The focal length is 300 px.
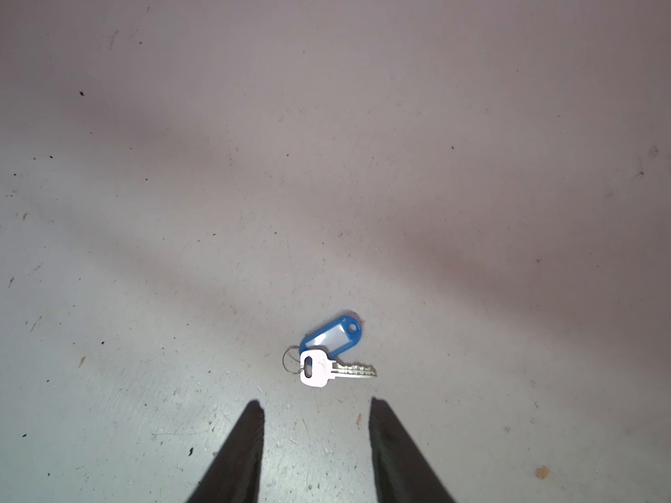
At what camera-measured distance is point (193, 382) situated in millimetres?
234

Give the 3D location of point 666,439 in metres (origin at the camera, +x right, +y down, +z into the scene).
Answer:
(0.186, 0.099, 0.188)

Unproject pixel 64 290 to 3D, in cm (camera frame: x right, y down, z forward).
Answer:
(-26.0, 3.5, 26.7)

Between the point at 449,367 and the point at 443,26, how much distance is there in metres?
0.248

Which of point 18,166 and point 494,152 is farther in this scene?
point 18,166

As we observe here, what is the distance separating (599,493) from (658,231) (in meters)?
0.152

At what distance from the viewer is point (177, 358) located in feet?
0.785

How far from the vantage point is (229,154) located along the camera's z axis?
26.2 cm

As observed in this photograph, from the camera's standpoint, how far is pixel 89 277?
0.265 metres

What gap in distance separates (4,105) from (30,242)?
17.9 cm

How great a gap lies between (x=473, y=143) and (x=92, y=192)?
34.9 cm

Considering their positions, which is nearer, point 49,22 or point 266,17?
point 266,17

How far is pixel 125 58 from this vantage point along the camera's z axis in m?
0.301

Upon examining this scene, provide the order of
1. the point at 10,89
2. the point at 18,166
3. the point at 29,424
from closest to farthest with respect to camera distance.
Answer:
the point at 29,424 < the point at 18,166 < the point at 10,89

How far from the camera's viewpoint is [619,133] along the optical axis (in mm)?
217

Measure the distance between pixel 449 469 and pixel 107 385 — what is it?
274 mm

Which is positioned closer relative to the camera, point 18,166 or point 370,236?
point 370,236

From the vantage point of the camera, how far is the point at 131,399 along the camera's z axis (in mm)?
240

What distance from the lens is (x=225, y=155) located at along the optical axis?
0.262 metres

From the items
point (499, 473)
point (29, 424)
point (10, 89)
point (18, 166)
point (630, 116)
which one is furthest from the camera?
point (10, 89)

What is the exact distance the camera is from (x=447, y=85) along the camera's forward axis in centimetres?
24.1

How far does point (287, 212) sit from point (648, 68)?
268 millimetres

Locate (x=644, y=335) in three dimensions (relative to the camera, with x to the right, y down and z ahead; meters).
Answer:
(0.184, 0.047, 0.197)
